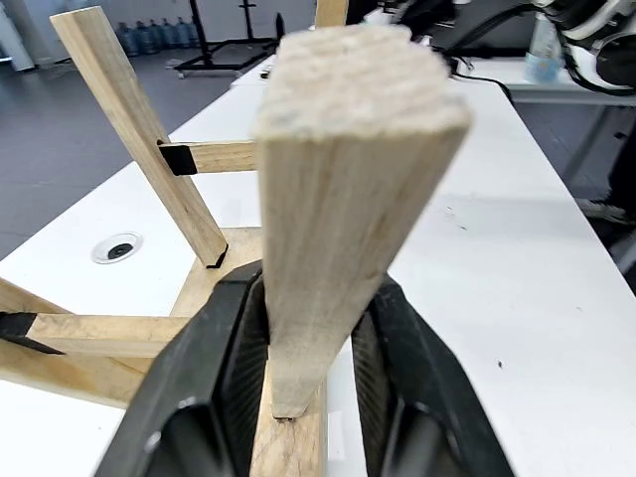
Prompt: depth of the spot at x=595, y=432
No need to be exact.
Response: about 20 centimeters

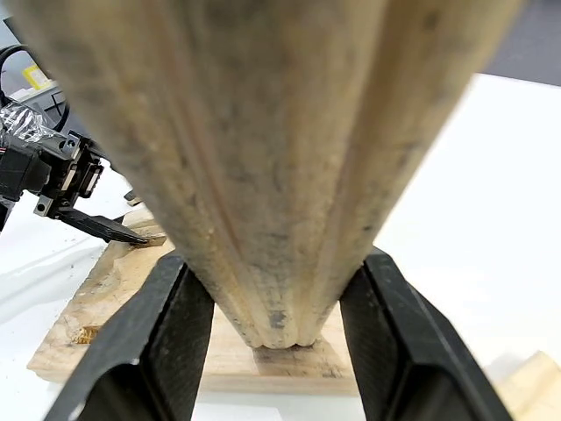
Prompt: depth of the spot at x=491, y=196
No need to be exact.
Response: about 20 centimeters

